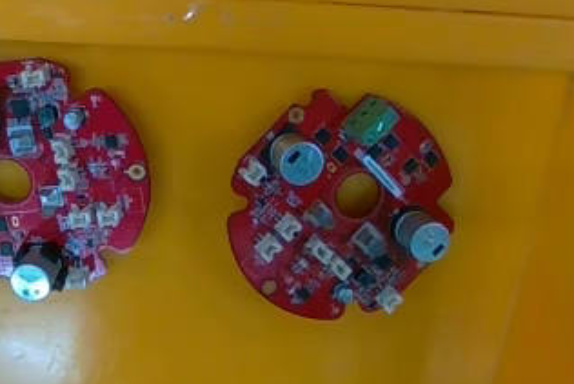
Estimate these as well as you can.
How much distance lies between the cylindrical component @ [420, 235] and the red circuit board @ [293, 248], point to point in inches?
Just about 1.9 inches.
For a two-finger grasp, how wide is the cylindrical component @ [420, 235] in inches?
Around 0.8 inches across.
